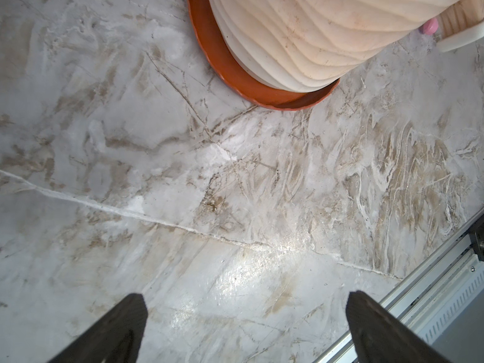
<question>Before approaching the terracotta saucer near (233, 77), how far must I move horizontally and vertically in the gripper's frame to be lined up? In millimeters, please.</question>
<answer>16 mm to the left and 85 mm up</answer>
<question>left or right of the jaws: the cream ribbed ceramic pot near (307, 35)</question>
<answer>Right</answer>
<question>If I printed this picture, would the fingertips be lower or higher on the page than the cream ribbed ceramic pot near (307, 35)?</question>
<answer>Lower</answer>
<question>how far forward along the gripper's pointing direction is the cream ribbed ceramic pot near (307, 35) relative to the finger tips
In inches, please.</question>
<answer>About 5.0 in</answer>
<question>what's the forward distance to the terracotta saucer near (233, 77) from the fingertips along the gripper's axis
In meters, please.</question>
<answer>About 0.203 m</answer>
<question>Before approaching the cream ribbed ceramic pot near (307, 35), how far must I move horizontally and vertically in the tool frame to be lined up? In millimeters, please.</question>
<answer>46 mm to the right and 113 mm up</answer>
